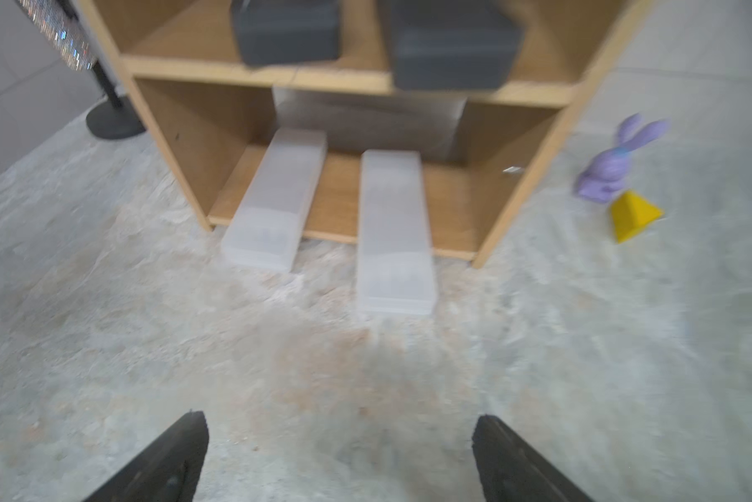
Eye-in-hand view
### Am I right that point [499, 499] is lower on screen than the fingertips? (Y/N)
Y

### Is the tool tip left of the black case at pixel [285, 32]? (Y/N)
N

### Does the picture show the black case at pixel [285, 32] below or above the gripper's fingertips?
above

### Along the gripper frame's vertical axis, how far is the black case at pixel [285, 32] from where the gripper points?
up: 12.6 centimeters

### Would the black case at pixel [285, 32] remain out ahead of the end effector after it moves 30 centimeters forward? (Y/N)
N

